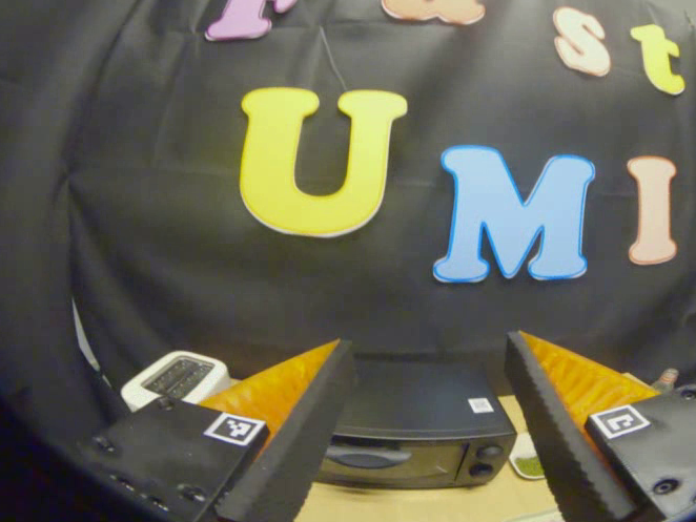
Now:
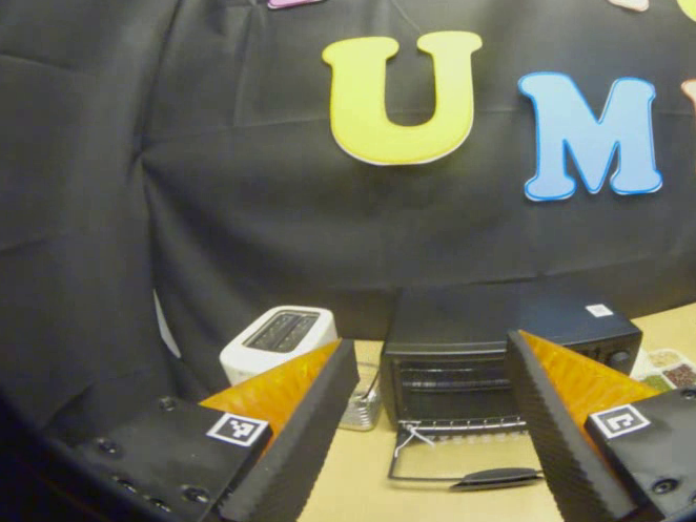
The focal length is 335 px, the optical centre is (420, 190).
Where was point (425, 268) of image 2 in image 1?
[321, 335]
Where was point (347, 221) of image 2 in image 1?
[248, 280]
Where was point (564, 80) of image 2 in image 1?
[493, 156]
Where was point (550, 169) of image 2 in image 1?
[463, 252]
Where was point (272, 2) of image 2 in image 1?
[209, 33]
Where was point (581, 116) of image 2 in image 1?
[506, 197]
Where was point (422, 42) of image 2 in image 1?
[343, 101]
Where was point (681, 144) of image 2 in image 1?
[615, 228]
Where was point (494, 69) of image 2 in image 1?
[418, 137]
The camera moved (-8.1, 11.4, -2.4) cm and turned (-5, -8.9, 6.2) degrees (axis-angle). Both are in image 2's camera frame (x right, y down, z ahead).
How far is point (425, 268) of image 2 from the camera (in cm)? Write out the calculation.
Same point in image 1: (321, 335)
Lens distortion: too large to triangulate
Depth by eye ~ 69.1 cm
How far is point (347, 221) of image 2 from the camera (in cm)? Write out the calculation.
Same point in image 1: (248, 280)
Lens distortion: too large to triangulate
Depth by eye ~ 68.7 cm
